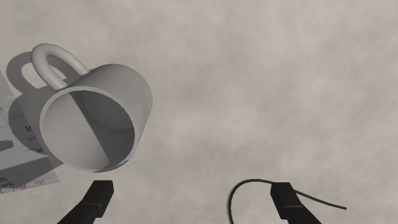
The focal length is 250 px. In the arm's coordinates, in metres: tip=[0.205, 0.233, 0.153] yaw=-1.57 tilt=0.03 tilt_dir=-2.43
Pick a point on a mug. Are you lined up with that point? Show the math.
Mug: pixel (92, 116)
Spot straight below the gripper: (190, 91)
Offset right in the image: about -0.102 m
Offset up in the image: about -0.027 m
Image right, in the arm's axes = (cos(yaw), sin(yaw)) = (cos(-1.57), sin(-1.57)) = (0.001, -1.000)
Image up, in the arm's axes = (-sin(yaw), cos(yaw)) = (1.000, 0.001)
Move = offset right * image right + offset up * image up = -0.102 * (0.001, -1.000) + (-0.027) * (1.000, 0.001) = (-0.027, 0.102) m
Goal = tip + move = (0.205, 0.233) + (-0.027, 0.102) = (0.178, 0.335) m
Length of the move = sqrt((-0.027)^2 + 0.102^2) = 0.106 m
Lined up (within 0.02 m)? 0.106 >= 0.02, so no
